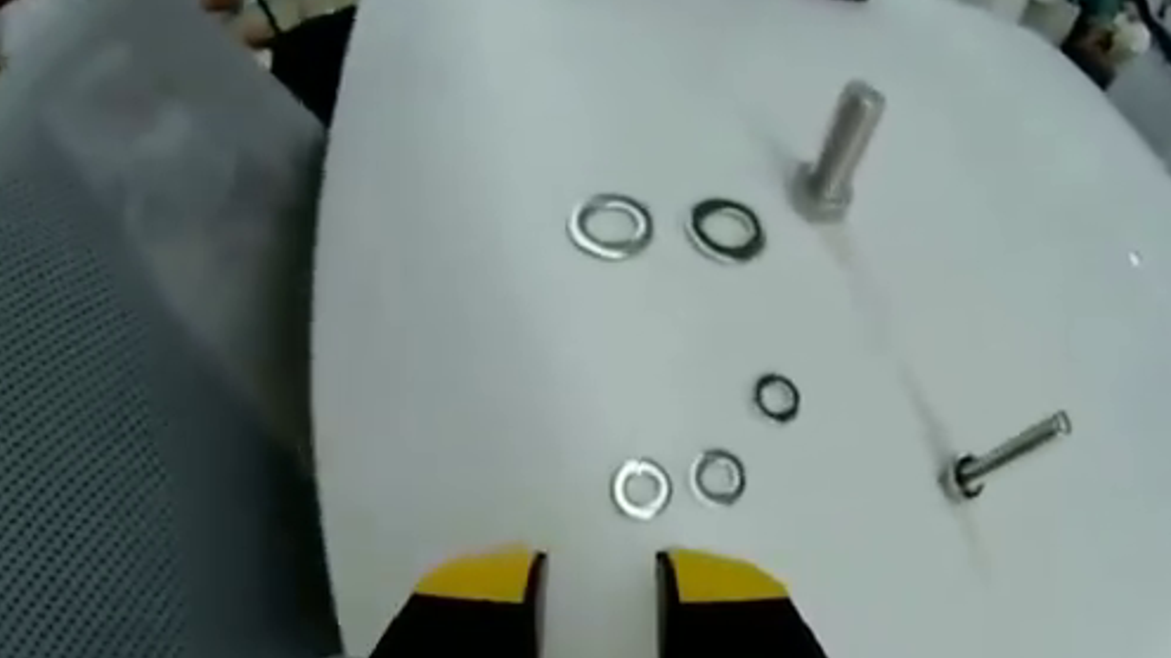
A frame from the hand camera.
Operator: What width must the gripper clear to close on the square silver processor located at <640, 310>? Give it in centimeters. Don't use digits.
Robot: No square silver processor visible
